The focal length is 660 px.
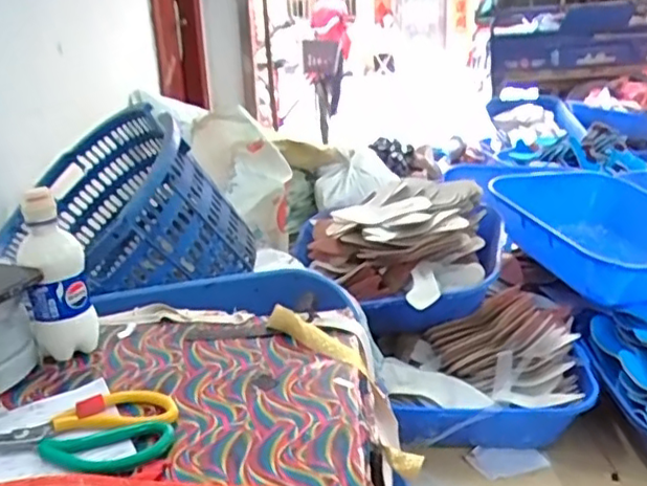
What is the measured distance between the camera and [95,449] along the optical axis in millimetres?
527

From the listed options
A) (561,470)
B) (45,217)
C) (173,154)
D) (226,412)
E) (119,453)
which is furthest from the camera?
(561,470)

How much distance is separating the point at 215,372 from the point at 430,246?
1.195 metres

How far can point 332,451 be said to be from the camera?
514mm

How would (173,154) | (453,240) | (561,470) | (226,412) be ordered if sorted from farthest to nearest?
(453,240) > (561,470) > (173,154) > (226,412)

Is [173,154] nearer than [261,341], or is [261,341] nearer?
[261,341]

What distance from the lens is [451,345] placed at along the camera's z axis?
168.9cm

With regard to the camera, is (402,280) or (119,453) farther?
(402,280)

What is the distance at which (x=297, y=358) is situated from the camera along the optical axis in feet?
2.165

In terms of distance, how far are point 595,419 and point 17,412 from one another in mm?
1468

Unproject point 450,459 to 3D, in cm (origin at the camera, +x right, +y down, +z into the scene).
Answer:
(30.7, 52.2, 159.2)

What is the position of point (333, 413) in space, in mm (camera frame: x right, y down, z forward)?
(9, 146, 566)

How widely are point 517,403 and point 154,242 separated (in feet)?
3.136

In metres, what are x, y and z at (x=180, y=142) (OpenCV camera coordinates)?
(-0.270, -0.189, 1.247)

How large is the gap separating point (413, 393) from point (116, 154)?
95.1cm

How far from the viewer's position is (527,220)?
79.05 inches

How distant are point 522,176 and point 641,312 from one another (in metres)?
0.743

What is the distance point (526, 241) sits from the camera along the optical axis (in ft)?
6.519

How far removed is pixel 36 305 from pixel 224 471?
11.31 inches

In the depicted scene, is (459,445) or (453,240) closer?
(459,445)

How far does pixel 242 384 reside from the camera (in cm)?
62.4

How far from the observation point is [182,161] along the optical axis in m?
1.206

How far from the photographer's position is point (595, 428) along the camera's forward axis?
5.394 feet
